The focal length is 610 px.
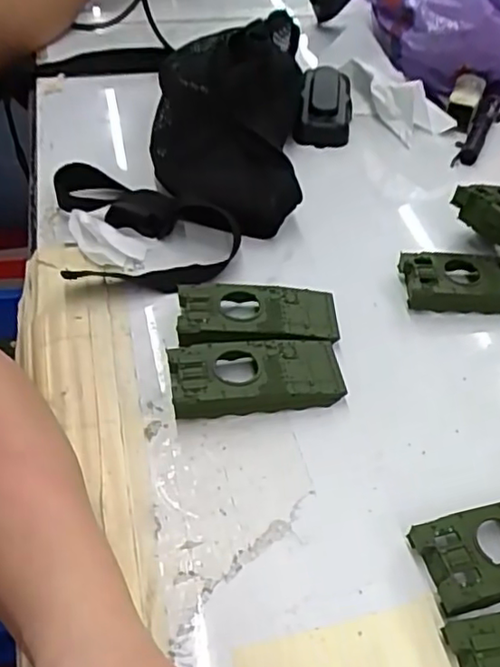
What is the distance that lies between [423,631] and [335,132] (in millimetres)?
451

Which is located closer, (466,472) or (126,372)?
(466,472)

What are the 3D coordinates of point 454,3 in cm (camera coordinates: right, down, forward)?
(19.0, -29.9, 62.0)

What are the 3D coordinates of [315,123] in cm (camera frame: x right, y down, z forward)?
(6.0, -18.4, 59.1)

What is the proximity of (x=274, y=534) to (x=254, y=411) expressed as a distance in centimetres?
8.1

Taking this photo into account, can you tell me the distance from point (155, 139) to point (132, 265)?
0.13m

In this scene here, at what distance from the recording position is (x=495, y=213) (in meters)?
0.44

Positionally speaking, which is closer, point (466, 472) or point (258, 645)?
point (258, 645)

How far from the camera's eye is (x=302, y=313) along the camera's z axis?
41.4cm

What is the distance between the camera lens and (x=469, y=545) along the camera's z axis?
0.29 meters

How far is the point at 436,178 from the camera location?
599mm

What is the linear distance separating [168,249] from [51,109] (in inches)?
9.49

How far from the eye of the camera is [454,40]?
2.054 feet

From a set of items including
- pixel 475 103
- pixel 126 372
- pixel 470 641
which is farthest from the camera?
pixel 475 103

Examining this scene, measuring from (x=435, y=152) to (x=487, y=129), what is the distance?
58 mm

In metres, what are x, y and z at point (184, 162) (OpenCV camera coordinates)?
(-0.051, -0.130, 0.514)

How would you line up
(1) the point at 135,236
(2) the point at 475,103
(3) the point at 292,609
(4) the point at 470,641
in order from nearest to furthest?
1. (4) the point at 470,641
2. (3) the point at 292,609
3. (1) the point at 135,236
4. (2) the point at 475,103

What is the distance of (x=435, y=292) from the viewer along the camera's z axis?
42.9 centimetres

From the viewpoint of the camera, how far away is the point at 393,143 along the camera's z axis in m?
0.60

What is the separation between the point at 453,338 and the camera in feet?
1.40

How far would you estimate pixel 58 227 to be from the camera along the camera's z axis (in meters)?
0.49

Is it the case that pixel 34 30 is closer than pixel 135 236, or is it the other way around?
pixel 135 236

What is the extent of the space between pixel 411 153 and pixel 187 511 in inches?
16.69
